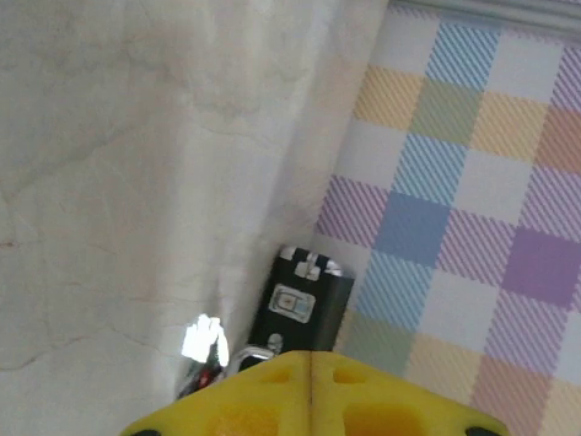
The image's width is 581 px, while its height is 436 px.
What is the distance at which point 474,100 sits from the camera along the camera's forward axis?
66.7cm

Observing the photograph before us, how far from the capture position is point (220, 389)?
75 mm

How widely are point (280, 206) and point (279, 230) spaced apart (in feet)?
0.099

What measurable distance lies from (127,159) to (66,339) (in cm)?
8.0

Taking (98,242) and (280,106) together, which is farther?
(280,106)

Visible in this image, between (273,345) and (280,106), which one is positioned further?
(273,345)

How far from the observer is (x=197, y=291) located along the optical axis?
32.4 centimetres

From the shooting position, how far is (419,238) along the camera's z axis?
25.96 inches

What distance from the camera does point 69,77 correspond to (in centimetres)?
16.3

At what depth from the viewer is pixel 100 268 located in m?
0.213

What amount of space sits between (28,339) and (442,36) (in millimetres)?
673

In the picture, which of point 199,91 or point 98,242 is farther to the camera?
point 199,91

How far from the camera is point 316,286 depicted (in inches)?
18.15

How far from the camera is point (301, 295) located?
1.509 feet

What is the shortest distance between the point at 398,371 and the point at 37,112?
0.588m

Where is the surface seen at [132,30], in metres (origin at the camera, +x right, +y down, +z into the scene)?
(-0.061, -0.073, 0.185)

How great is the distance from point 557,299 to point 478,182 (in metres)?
0.180

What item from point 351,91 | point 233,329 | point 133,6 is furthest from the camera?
point 351,91

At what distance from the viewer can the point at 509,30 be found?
0.667 m

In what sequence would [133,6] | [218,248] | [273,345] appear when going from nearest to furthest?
1. [133,6]
2. [218,248]
3. [273,345]

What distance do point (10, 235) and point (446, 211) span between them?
22.95 inches

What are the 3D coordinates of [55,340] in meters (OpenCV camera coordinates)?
(-0.095, 0.050, 0.199)

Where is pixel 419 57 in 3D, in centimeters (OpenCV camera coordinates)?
(18.9, -23.6, 69.1)
